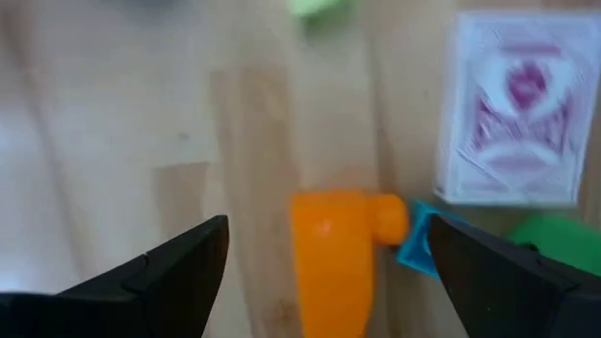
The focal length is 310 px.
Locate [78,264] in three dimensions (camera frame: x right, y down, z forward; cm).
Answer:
(-13.7, 5.9, 19.0)

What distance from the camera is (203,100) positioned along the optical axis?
0.172 meters

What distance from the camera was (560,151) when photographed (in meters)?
0.150

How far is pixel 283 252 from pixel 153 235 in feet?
0.257

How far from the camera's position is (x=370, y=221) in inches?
5.88

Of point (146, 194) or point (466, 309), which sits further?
point (146, 194)

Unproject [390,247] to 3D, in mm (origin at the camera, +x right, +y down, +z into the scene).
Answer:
(53, 46, 181)

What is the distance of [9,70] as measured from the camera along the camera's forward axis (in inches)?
6.82

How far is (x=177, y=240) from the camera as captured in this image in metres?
0.084

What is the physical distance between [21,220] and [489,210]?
0.277 metres

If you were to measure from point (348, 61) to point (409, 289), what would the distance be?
0.138m

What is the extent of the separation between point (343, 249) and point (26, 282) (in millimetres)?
201

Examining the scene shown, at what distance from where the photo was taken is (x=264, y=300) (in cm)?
19.0

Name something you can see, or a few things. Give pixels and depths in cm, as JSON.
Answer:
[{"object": "orange brick", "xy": [335, 256], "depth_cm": 14.9}, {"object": "card pack", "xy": [516, 118], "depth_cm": 14.8}, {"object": "small blue brick", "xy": [414, 240], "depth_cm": 15.7}, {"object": "green die", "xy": [559, 240], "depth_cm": 14.1}]

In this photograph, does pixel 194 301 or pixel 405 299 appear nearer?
pixel 194 301

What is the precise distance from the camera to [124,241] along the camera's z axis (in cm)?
18.7

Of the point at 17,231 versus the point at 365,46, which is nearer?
the point at 365,46

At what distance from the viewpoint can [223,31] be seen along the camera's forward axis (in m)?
0.166
